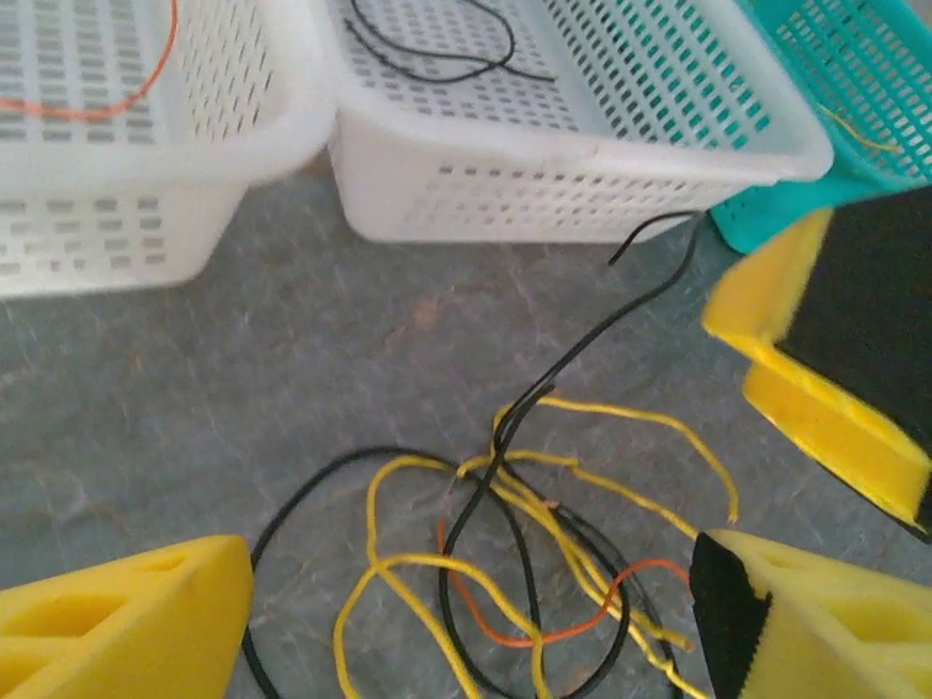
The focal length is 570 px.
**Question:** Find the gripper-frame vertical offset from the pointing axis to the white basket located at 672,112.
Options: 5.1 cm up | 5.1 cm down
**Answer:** 5.1 cm up

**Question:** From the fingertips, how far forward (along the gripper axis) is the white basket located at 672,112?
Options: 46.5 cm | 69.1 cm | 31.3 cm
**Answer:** 31.3 cm

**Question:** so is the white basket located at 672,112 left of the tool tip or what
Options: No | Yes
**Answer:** No

